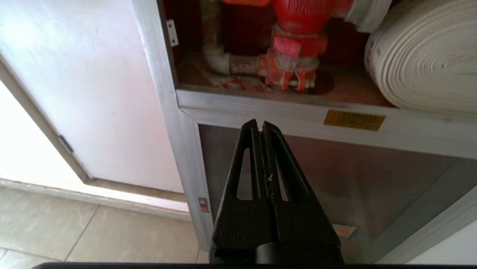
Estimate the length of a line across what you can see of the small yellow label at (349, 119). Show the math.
True size ≈ 9.0 cm
Edges: (325, 116), (382, 123)
Size in the image = sqrt((382 - 325)^2 + (123 - 116)^2) = 57 px
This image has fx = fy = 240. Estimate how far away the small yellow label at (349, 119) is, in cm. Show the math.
Depth = focal length * true size / size in the image = 240 * 9.0 / 57 = 37.9 cm
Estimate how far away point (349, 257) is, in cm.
80.8
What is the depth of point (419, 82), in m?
0.371
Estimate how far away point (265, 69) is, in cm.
42.7
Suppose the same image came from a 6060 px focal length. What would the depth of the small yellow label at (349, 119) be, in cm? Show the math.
Depth = focal length * true size / size in the image = 6060 * 9.0 / 57 = 956.8 cm
